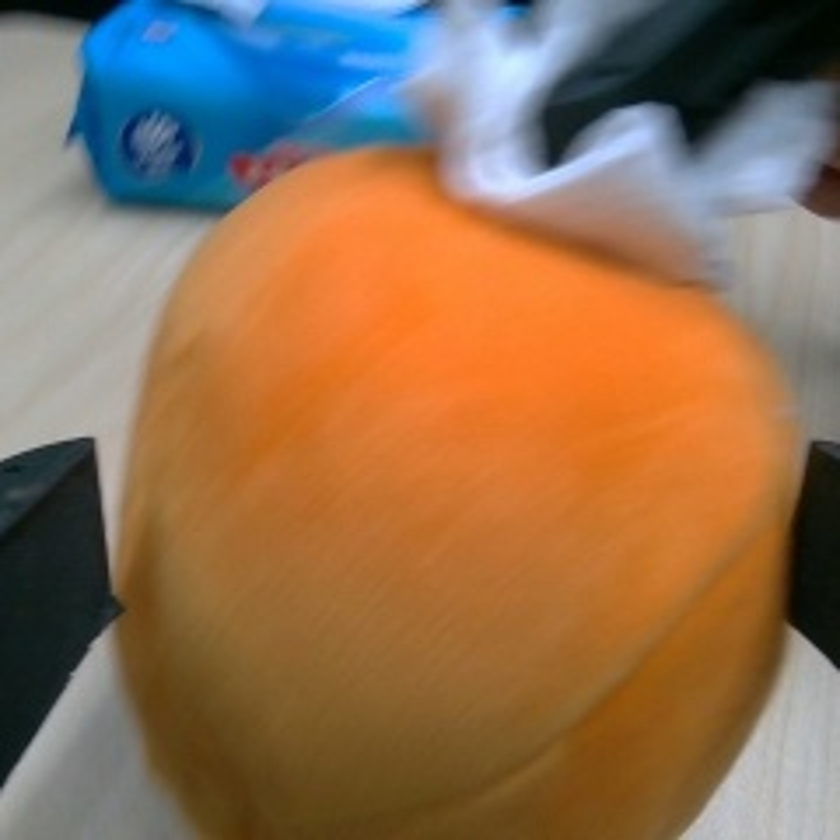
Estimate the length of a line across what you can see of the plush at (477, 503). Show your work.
Physical size ≈ 7.7 cm
Endpoints: (132, 482), (785, 523)
Apparent size = √((785 - 132)² + (523 - 482)²) = 654 px
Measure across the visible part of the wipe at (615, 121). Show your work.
Physical size ≈ 6.0 cm
Endpoints: (429, 47), (799, 195)
Apparent size = √((799 - 429)² + (195 - 47)²) = 399 px
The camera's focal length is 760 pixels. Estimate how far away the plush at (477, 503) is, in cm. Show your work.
Depth = focal length · physical size / apparent size = 760 · 7.7 / 654 = 8.9 cm
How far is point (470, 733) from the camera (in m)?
0.08
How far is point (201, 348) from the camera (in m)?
0.10
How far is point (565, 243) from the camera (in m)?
0.10
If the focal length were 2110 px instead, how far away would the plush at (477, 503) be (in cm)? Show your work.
Depth = focal length · physical size / apparent size = 2110 · 7.7 / 654 = 24.8 cm
